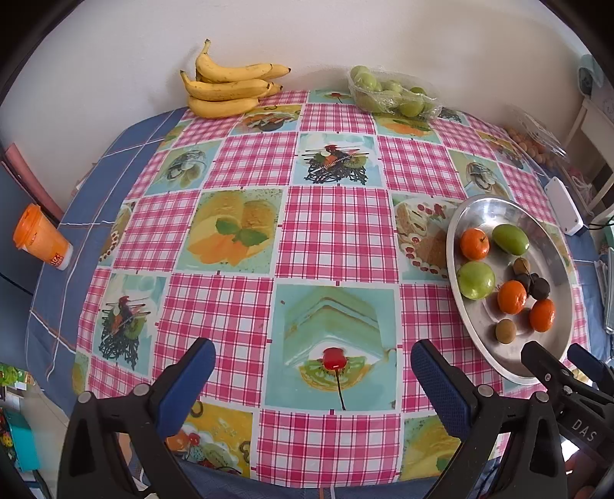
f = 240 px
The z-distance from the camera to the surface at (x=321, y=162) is 29.9 cm.
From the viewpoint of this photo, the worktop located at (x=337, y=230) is 25.1 cm away.
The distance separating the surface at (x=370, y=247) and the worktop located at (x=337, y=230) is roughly 4.0 cm.
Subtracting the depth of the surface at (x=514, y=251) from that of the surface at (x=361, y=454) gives -5.8 cm.
